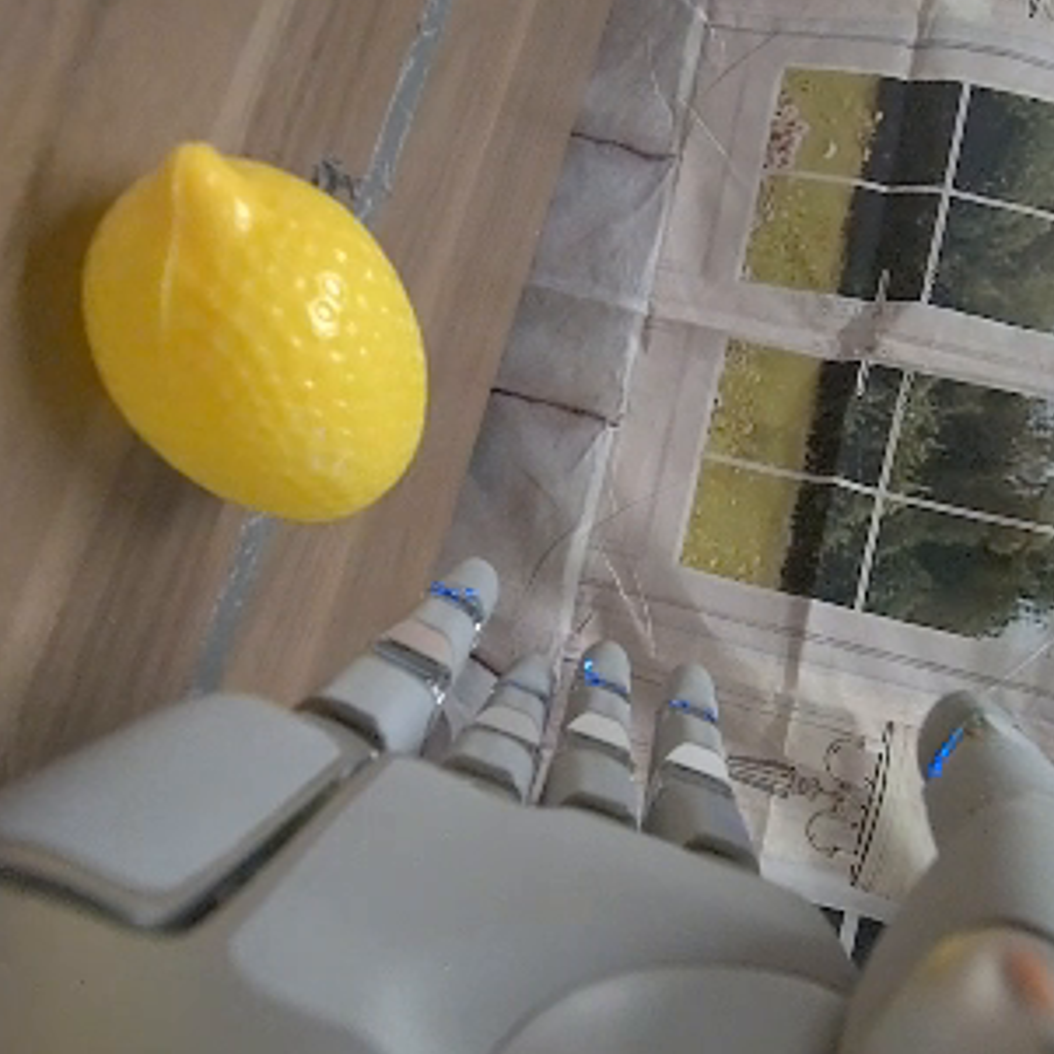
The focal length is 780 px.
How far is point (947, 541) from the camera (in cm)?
51.0
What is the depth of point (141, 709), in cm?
20.1
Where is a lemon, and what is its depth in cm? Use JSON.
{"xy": [257, 330], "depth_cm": 13.1}
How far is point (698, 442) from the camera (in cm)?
52.3
